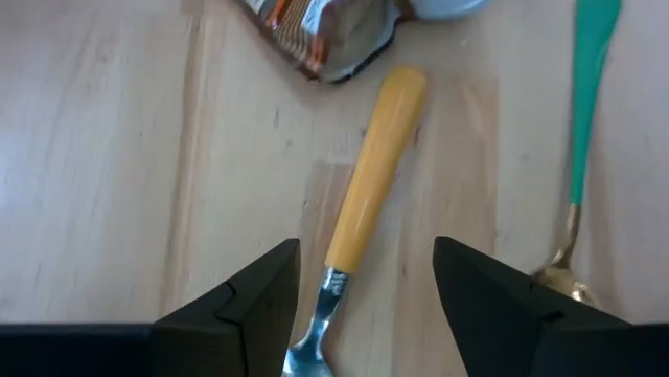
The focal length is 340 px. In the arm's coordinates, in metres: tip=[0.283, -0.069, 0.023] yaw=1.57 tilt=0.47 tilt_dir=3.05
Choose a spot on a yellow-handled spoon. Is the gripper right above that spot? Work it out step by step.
Yellow-handled spoon: pixel (365, 199)
Going straight down, the gripper lands at: (359, 247)
Gap right in the image ≈ 0.002 m
Gap up in the image ≈ 0.020 m
Image right, in the arm's axes = (cos(yaw), sin(yaw)) = (cos(1.57), sin(1.57)) = (0.001, 1.000)
Image up, in the arm's axes = (-sin(yaw), cos(yaw)) = (-1.000, 0.001)
Move = gap right × image right + gap up × image up = 0.002 × (0.001, 1.000) + 0.020 × (-1.000, 0.001) = (-0.020, 0.002) m
Goal = tip + move = (0.283, -0.069) + (-0.020, 0.002) = (0.263, -0.067) m
Distance to move = √((-0.020)² + 0.002²) = 0.02010 m
Lined up (within 0.02 m)? 0.02010 ≥ 0.02, so no
